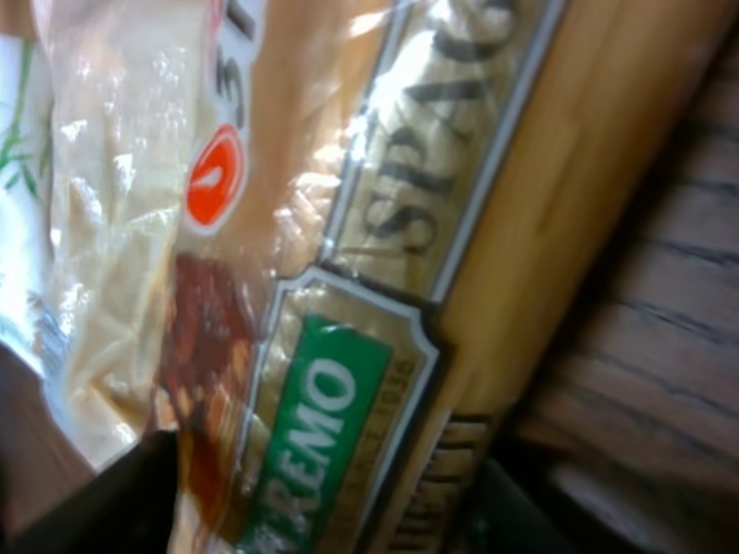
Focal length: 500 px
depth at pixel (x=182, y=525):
3.7 inches.
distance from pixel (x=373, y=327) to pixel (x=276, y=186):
0.9 inches.
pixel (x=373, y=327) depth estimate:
2.5 inches.
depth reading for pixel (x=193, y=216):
3.3 inches.
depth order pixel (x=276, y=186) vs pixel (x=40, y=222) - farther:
Pixel (x=40, y=222).
